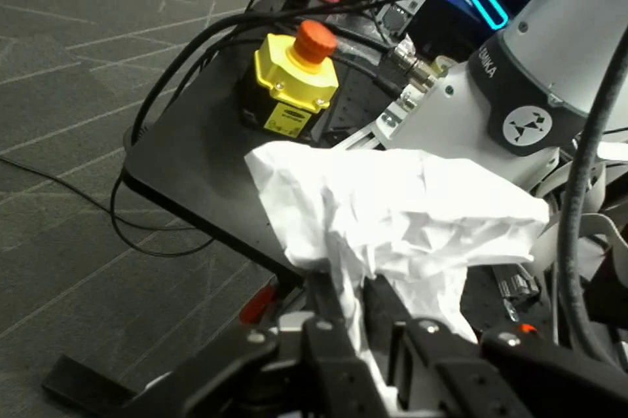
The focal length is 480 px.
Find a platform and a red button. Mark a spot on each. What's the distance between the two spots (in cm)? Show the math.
Platform: at (207, 184), depth ~ 41.6 cm
Red button: at (314, 40), depth ~ 43.7 cm
Offset across the image ~ 16.4 cm
Depth offset = 43.7 - 41.6 = 2.1 cm
Straight-line distance = sqrt(offset across the image**2 + depth offset**2) = sqrt(16.4**2 + 2.1**2) = 16.5 cm
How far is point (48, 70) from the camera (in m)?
1.463
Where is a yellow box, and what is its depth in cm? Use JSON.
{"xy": [298, 85], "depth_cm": 45.5}
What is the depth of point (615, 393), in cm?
10.0
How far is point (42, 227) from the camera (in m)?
1.159
